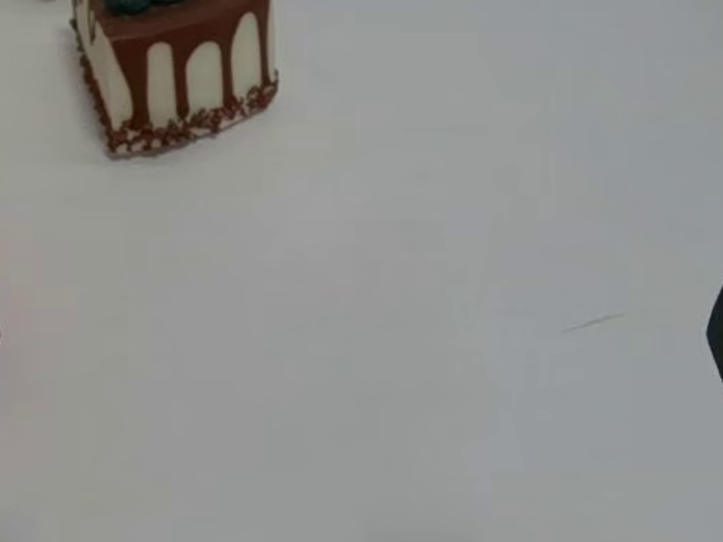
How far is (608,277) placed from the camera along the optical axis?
298mm

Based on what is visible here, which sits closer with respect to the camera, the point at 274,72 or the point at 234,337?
the point at 234,337

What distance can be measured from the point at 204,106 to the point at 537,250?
0.414ft

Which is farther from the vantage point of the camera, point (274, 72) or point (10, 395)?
point (274, 72)

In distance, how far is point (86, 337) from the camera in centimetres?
25.8

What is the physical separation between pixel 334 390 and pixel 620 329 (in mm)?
89

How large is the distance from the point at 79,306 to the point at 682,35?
0.305 metres

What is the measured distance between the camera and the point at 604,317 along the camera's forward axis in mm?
284

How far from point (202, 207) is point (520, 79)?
15.5 centimetres

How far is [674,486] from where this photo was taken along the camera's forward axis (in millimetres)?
235

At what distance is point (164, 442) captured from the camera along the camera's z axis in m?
0.231

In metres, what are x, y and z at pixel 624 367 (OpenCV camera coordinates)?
(0.073, 0.028, 0.268)

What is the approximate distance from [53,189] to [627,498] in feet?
0.675

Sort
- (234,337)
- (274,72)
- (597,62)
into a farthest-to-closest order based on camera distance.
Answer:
(597,62) > (274,72) > (234,337)

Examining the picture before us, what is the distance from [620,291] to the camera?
294 mm

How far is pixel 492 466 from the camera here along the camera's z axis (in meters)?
0.235

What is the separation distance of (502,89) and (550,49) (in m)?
0.045

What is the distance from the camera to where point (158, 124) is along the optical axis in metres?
0.325

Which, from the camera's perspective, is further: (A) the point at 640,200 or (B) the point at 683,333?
(A) the point at 640,200

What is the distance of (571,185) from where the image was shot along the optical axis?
13.29 inches

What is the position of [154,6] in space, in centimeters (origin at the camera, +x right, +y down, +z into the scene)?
(-7.2, -9.1, 32.2)

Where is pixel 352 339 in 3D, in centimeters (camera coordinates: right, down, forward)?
(-0.3, 2.0, 26.7)

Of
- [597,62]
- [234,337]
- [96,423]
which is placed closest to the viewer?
[96,423]
